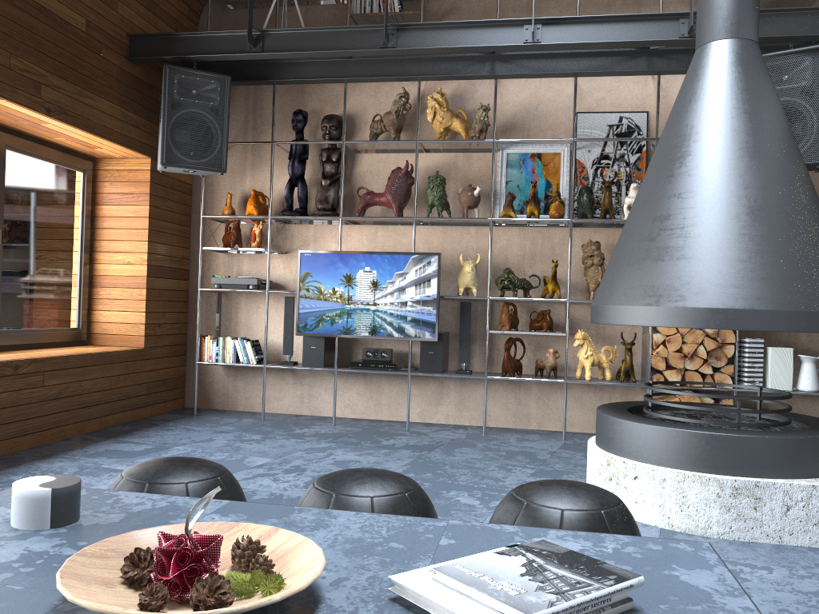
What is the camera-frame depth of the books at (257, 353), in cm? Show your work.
Opposite edges: (254, 339), (261, 363)
Physical size parallel to the image plane ≈ 19.8 cm
Size in pixels = √((261 − 254)² + (363 − 339)²) = 25 px
Focal length ≈ 710 px
Distance = focal length × physical size / size in pixels = 710 × 19.8 / 25 = 562.3 cm
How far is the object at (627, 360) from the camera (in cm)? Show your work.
Opposite edges: (622, 331), (621, 381)
Physical size parallel to the image plane ≈ 35.7 cm
Size in pixels = √((622 − 621)² + (381 − 331)²) = 50 px
Distance = focal length × physical size / size in pixels = 710 × 35.7 / 50 = 506.9 cm
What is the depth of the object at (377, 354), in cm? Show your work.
Opposite edges: (362, 354), (392, 356)
Physical size parallel to the image plane ≈ 23.5 cm
Size in pixels = √((392 − 362)² + (356 − 354)²) = 30 px
Distance = focal length × physical size / size in pixels = 710 × 23.5 / 30 = 556.2 cm
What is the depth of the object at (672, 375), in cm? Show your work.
Opposite edges: (661, 372), (684, 372)
Physical size parallel to the image plane ≈ 16.0 cm
Size in pixels = 684 − 661 = 23 px
Distance = focal length × physical size / size in pixels = 710 × 16.0 / 23 = 493.9 cm
